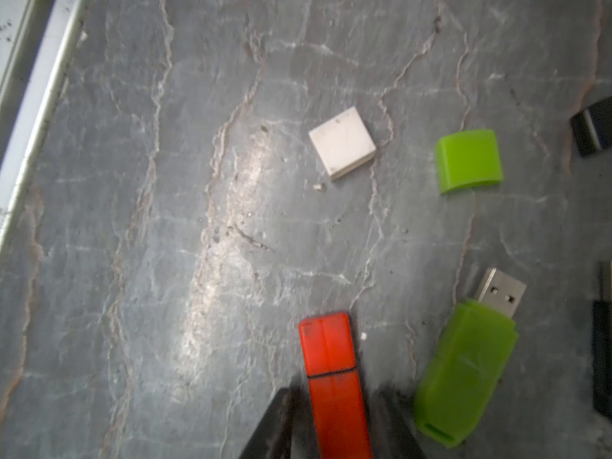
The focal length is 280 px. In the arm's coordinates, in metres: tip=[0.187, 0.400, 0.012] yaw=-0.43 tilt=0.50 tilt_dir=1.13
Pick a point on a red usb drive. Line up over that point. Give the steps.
Red usb drive: pixel (326, 335)
Going straight down, the gripper lands at: (336, 402)
Offset right in the picture ≈ -0.004 m
Offset up in the picture ≈ 0.023 m
Picture right, in the arm's axes = (cos(yaw), sin(yaw)) = (cos(-0.43), sin(-0.43)) = (0.909, -0.417)
Picture up, in the arm's axes = (-sin(yaw), cos(yaw)) = (0.417, 0.909)
Move = offset right × picture right + offset up × picture up = -0.004 × (0.909, -0.417) + 0.023 × (0.417, 0.909) = (0.006, 0.023) m
Goal = tip + move = (0.187, 0.400) + (0.006, 0.023) = (0.193, 0.423) m
Length of the move = √(0.006² + 0.023²) = 0.024 m
Lined up before moving (within 0.02 m)? 0.024 ≥ 0.02, so no
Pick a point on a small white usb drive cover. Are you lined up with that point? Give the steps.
Small white usb drive cover: pixel (342, 141)
Going straight down, the gripper lands at: (336, 402)
Offset right in the picture ≈ 0.001 m
Offset up in the picture ≈ 0.083 m
Picture right, in the arm's axes = (cos(yaw), sin(yaw)) = (cos(-0.43), sin(-0.43)) = (0.909, -0.417)
Picture up, in the arm's axes = (-sin(yaw), cos(yaw)) = (0.417, 0.909)
Move = offset right × picture right + offset up × picture up = 0.001 × (0.909, -0.417) + 0.083 × (0.417, 0.909) = (0.036, 0.075) m
Goal = tip + move = (0.187, 0.400) + (0.036, 0.075) = (0.223, 0.475) m
Length of the move = √(0.036² + 0.075²) = 0.083 m
Lined up (within 0.02 m)? 0.083 ≥ 0.02, so no
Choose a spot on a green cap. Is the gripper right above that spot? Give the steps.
Green cap: pixel (468, 152)
Going straight down, the gripper lands at: (336, 402)
Offset right in the picture ≈ 0.042 m
Offset up in the picture ≈ 0.080 m
Picture right, in the arm's axes = (cos(yaw), sin(yaw)) = (cos(-0.43), sin(-0.43)) = (0.909, -0.417)
Picture up, in the arm's axes = (-sin(yaw), cos(yaw)) = (0.417, 0.909)
Move = offset right × picture right + offset up × picture up = 0.042 × (0.909, -0.417) + 0.080 × (0.417, 0.909) = (0.072, 0.055) m
Goal = tip + move = (0.187, 0.400) + (0.072, 0.055) = (0.259, 0.455) m
Length of the move = √(0.072² + 0.055²) = 0.091 m
Lined up (within 0.02 m)? 0.091 ≥ 0.02, so no
